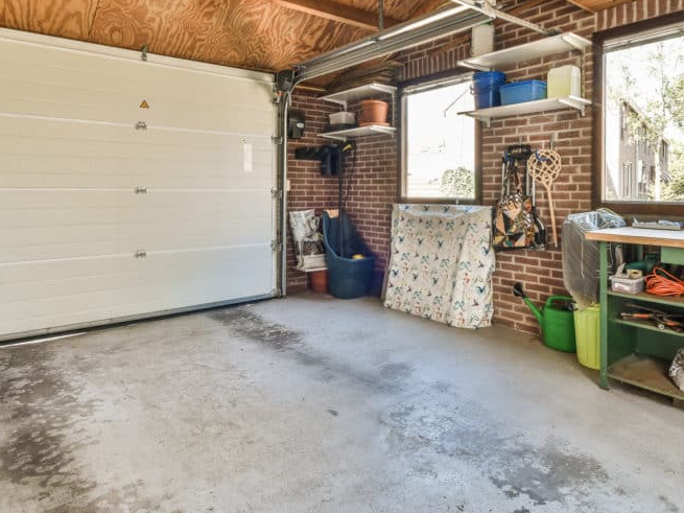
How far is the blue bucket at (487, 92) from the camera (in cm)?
450.4
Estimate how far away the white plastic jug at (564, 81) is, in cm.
394.9
